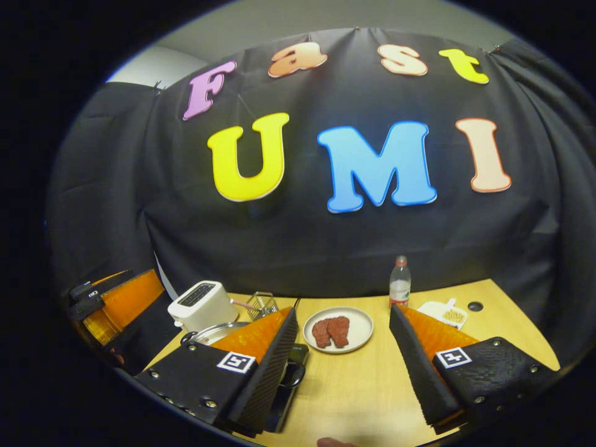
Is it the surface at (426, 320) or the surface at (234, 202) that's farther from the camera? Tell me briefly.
Farther: the surface at (234, 202)
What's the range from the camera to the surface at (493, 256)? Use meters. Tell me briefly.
It's about 0.460 metres away.
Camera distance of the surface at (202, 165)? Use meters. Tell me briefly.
The camera is 0.700 metres from the surface at (202, 165).
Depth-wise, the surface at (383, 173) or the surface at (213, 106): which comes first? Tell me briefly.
The nearer one is the surface at (383, 173).
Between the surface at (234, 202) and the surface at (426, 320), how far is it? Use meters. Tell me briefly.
Estimated: 0.687 metres.
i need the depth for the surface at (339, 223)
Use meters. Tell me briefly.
It's roughly 0.634 metres from the lens.
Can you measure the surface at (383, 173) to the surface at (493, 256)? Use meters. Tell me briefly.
Just about 0.565 metres.
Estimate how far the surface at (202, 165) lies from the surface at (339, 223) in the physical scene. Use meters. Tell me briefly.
It comes to 0.589 metres.
